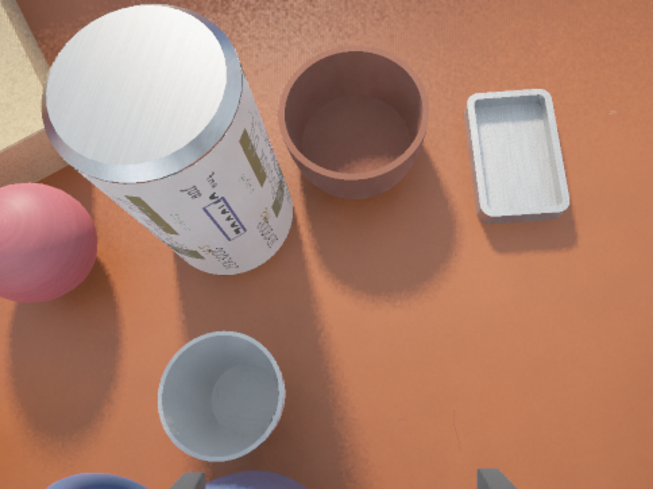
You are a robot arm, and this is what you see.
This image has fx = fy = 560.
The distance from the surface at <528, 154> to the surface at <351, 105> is 9.8 centimeters.
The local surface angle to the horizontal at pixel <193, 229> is 90°.
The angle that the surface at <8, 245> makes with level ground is 24°.
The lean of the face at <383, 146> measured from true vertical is 90°.
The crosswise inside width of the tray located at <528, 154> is 3.7 centimeters.
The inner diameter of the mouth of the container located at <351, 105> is 6.7 centimeters.
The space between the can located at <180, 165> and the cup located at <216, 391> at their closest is 3.5 centimeters.
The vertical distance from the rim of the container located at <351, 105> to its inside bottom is 3.3 centimeters.
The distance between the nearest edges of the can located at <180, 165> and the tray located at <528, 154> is 9.4 centimeters.
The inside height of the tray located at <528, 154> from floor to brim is 0.8 centimeters.
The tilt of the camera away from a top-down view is 18°.
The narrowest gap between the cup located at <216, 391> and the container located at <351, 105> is 8.2 centimeters.
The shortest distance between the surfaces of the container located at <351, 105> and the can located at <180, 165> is 0.7 centimeters.
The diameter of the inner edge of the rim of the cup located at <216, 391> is 4.7 centimeters.
